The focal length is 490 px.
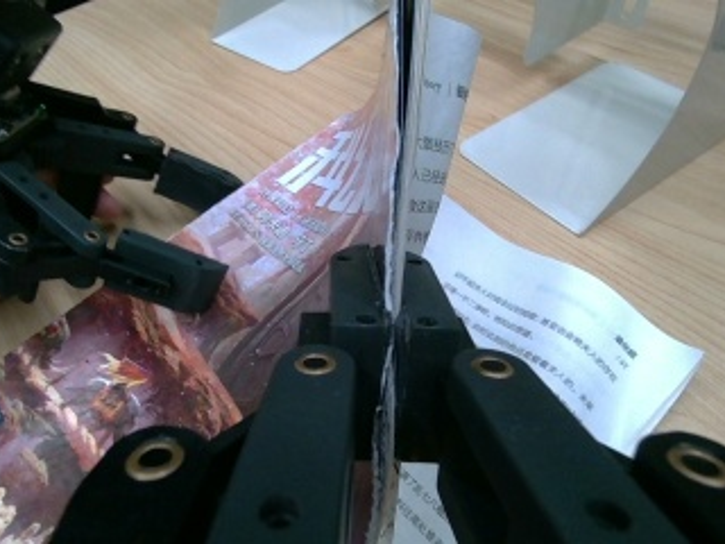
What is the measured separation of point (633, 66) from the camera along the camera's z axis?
31.3 centimetres

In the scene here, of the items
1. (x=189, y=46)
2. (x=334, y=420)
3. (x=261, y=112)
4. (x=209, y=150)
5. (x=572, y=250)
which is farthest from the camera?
(x=189, y=46)

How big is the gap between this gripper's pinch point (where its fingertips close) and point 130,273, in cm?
10.6

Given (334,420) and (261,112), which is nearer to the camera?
(334,420)

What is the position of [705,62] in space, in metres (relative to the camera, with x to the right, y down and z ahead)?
(0.127, -0.078, 0.189)

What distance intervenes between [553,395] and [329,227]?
5.85 inches

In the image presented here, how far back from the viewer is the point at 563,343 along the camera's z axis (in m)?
0.195

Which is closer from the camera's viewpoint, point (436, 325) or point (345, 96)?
point (436, 325)

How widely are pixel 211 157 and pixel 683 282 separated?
9.56 inches

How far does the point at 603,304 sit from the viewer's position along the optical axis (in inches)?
8.06

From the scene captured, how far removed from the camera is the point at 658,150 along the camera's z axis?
21.8 cm

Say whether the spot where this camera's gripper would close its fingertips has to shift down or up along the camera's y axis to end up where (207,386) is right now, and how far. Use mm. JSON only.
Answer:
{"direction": "down", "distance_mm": 39}

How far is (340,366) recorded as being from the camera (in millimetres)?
73

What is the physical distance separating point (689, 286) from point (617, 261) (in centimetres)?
2.8

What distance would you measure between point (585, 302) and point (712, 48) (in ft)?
0.334

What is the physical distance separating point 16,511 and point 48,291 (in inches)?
3.99

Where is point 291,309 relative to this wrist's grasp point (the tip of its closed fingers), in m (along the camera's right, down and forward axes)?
(-0.031, 0.009, 0.084)

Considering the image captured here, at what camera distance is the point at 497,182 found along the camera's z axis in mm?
255

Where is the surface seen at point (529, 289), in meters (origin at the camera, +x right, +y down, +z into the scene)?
(0.070, 0.007, 0.213)

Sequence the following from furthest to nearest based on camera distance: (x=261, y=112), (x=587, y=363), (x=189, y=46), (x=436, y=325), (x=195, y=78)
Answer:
(x=189, y=46) > (x=195, y=78) > (x=261, y=112) > (x=587, y=363) > (x=436, y=325)

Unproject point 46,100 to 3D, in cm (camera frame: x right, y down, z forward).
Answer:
(-13.6, -7.3, 20.2)

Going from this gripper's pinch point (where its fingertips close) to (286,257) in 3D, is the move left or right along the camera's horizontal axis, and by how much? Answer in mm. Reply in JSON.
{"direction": "left", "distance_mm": 34}

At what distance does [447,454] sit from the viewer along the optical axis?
80 millimetres

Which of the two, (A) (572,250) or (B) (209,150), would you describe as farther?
(B) (209,150)

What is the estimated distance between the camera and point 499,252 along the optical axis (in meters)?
0.227

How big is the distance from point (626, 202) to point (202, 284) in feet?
0.645

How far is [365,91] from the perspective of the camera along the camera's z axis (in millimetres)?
313
